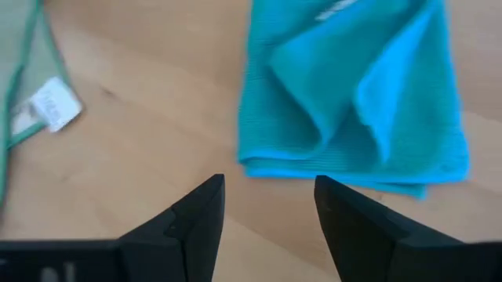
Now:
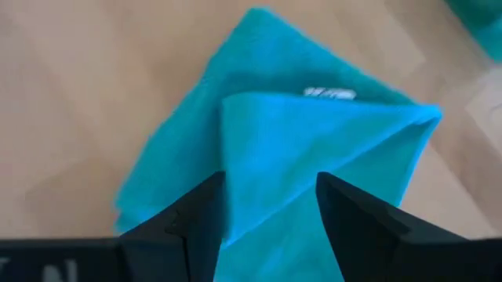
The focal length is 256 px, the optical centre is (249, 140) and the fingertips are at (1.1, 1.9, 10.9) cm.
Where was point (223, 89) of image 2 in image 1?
[265, 56]
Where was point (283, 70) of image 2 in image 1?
[294, 19]
